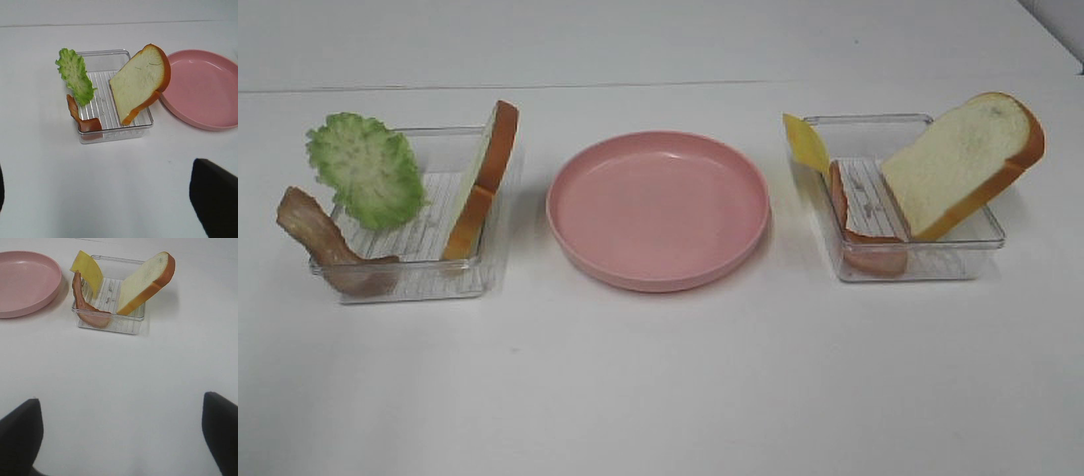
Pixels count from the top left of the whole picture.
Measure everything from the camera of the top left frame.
Measured against the claw, the white orange-crusted toy bread slice @ (138, 86) lies right.
The white orange-crusted toy bread slice @ (138, 86) lies ahead of the gripper tips, along the gripper axis, by 33.5 cm.
